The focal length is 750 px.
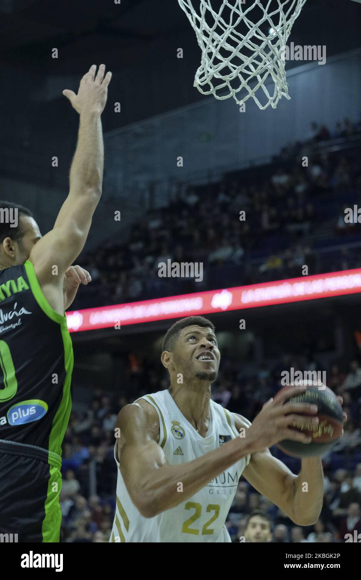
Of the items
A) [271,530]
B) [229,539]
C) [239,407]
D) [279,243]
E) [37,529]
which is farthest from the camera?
[279,243]

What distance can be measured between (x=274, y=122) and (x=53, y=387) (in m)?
15.0

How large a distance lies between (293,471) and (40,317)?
24.9ft

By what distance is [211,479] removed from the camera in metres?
2.95

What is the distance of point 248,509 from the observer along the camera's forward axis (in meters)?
8.85

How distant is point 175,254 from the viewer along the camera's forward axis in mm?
14484

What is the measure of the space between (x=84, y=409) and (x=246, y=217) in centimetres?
495

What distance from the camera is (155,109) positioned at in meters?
18.2

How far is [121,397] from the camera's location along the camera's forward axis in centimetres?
1378

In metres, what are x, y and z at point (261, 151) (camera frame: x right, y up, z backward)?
(1.85, 3.15, -17.05)

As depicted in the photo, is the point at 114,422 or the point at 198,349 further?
the point at 114,422

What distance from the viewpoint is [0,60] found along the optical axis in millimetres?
16844

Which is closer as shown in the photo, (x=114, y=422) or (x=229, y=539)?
(x=229, y=539)

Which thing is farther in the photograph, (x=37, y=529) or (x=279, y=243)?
(x=279, y=243)

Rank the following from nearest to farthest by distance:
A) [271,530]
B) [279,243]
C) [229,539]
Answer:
[229,539], [271,530], [279,243]

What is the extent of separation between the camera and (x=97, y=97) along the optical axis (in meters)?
3.15

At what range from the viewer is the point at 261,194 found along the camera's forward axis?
1477 cm

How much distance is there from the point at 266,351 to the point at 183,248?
2768mm

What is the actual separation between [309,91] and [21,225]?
47.5 ft

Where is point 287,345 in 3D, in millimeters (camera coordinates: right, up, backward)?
(1923, -1005, -13555)

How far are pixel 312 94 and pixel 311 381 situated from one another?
1440cm

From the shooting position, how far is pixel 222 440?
380 cm

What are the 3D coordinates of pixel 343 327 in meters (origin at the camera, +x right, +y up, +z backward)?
(2.70, -0.62, -12.41)
